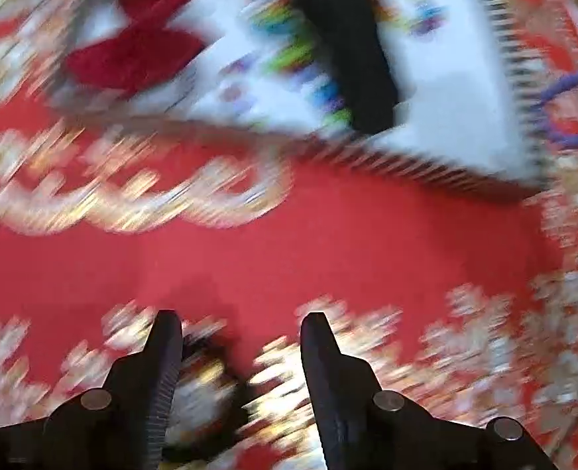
Input: I'd like to know which is nearer the camera: the spot at pixel (455, 51) or the spot at pixel (7, 150).
Output: The spot at pixel (7, 150).
Input: I'd like to know which is nearer the camera: the spot at pixel (147, 439) or the spot at pixel (410, 380).
Output: The spot at pixel (147, 439).
Input: I'd like to know which is nearer the camera: the spot at pixel (415, 78) or the spot at pixel (225, 107).
Output: The spot at pixel (225, 107).
Input: Could you estimate how far the spot at pixel (315, 269) is from the camera? Round it.
Output: 9 inches.
Input: How distant is the spot at pixel (225, 107) from the spot at pixel (7, 150)? Round it.
Output: 5 inches.
Input: If you measured straight from the spot at pixel (147, 439) to the spot at pixel (410, 380) with a ruler, what would you get? Round it.
Output: 8 inches.
